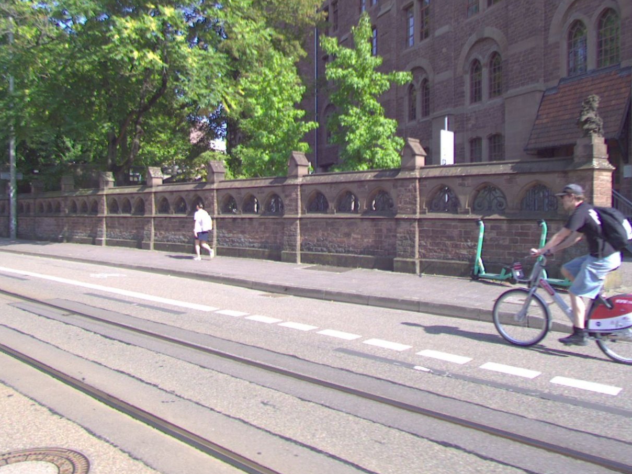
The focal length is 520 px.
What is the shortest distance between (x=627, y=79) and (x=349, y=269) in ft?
38.4

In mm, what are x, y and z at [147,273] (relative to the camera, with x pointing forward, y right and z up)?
(13505, -4343, -923)

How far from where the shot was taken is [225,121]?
28.5m

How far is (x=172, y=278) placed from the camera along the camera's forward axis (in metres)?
12.7

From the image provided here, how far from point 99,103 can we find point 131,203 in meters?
4.89

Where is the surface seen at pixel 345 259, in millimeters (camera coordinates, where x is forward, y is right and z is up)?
(12617, 717, -522)

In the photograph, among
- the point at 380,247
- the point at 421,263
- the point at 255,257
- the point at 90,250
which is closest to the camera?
the point at 421,263

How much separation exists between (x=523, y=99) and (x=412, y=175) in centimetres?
1139

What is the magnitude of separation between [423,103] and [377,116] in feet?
46.0

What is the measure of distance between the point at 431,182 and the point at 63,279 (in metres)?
8.59

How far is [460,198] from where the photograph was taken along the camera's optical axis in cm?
1078

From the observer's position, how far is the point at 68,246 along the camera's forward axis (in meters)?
21.2

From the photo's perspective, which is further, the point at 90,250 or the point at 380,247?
the point at 90,250

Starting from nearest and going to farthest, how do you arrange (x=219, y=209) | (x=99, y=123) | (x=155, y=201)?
(x=219, y=209)
(x=155, y=201)
(x=99, y=123)

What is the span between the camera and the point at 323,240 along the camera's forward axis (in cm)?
1309

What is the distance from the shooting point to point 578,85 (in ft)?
59.8

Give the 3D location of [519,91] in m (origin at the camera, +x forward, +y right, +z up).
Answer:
(20.32, 8.00, 5.55)

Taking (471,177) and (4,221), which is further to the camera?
(4,221)

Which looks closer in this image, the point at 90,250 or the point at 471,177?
the point at 471,177

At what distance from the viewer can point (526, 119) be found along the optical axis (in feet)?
65.6

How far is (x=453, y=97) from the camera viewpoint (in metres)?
24.4

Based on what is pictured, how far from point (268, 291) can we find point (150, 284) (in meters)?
2.68

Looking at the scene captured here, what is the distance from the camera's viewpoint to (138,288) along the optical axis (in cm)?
1062
